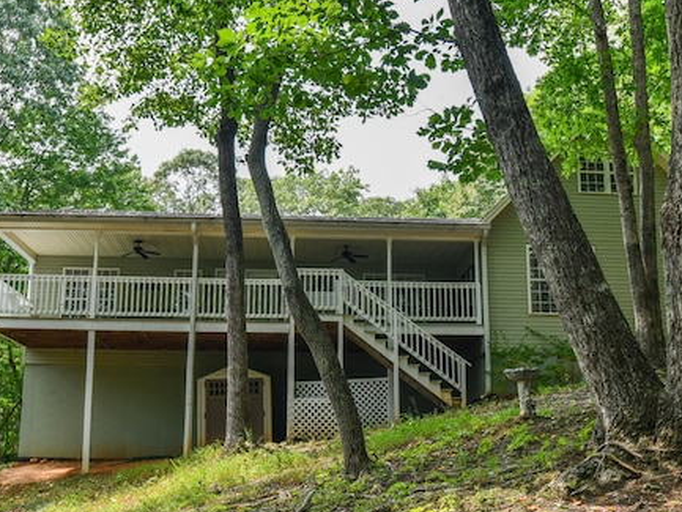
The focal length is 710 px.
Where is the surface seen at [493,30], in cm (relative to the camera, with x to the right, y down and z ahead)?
(125, -183, 580)

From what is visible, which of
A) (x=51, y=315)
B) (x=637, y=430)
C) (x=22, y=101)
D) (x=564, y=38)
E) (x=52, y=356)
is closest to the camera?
(x=637, y=430)

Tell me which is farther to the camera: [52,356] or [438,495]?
[52,356]

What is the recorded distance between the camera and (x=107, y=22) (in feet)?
44.8

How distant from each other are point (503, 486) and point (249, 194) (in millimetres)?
40131

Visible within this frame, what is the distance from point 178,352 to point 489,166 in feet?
46.9

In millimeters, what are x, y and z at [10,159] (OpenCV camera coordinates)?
(-11126, -3222, 24496)

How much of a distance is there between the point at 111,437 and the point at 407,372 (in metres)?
8.46

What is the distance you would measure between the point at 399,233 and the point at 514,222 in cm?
321

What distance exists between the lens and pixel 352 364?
1891 centimetres

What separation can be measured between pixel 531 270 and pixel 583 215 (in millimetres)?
2021

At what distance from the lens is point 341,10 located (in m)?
6.42

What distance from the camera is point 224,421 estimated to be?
18171 mm

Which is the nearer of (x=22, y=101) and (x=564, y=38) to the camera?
(x=564, y=38)

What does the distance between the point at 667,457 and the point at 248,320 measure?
12028mm

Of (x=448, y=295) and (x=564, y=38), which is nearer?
(x=564, y=38)

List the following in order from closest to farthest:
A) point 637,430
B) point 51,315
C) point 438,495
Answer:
1. point 637,430
2. point 438,495
3. point 51,315

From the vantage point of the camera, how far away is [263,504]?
8.11 meters

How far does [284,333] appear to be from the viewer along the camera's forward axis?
634 inches

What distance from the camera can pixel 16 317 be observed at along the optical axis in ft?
52.0

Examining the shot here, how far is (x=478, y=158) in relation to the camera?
683cm

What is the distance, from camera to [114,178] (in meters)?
25.7

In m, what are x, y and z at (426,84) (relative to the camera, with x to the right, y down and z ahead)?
(0.76, -1.53, 6.37)
